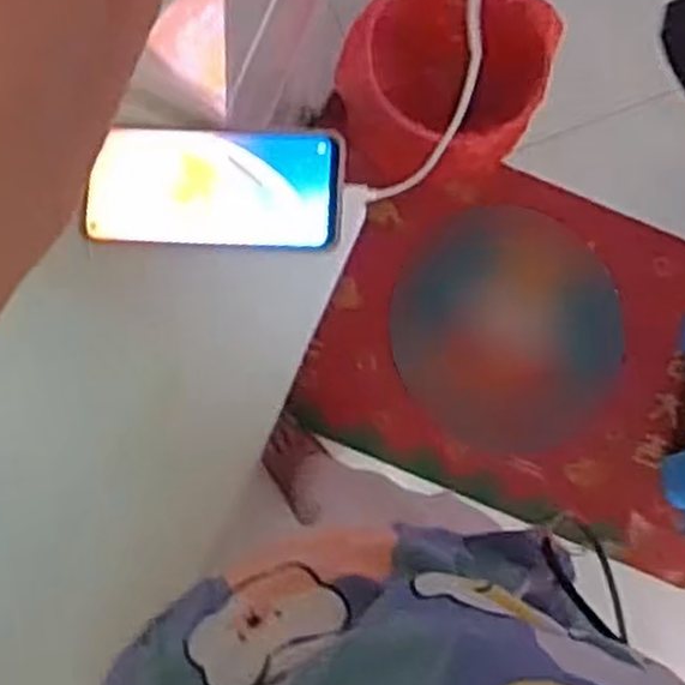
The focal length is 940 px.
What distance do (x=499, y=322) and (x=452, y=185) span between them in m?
0.220

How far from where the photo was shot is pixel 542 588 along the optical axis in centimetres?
49.0

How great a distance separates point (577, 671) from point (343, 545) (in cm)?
16.8

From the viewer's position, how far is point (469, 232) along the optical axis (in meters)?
1.433

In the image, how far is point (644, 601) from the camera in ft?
4.659

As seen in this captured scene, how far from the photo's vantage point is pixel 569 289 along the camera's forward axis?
1.427 meters

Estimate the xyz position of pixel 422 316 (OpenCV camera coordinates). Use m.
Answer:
(0.120, -0.041, 1.445)

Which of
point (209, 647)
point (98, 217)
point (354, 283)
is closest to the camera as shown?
point (209, 647)

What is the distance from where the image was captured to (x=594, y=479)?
142.3cm

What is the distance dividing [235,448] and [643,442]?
0.950 m

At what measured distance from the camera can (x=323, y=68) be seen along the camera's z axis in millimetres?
1307

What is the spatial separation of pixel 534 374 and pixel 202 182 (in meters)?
0.962

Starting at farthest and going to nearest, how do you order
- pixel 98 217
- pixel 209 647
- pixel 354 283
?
pixel 354 283, pixel 98 217, pixel 209 647

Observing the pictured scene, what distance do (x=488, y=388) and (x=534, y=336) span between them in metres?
0.103

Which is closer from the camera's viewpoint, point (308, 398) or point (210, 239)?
point (210, 239)

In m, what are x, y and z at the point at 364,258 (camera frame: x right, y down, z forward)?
(0.030, -0.123, 1.379)

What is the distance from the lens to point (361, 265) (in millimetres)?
1379

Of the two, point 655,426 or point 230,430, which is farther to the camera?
point 655,426

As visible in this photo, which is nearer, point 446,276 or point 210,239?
point 210,239

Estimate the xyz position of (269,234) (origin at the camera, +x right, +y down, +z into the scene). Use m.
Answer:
(-0.045, -0.066, 0.573)

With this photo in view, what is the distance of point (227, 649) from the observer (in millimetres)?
448

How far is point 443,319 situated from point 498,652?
1111 mm

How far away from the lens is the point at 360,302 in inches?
54.24
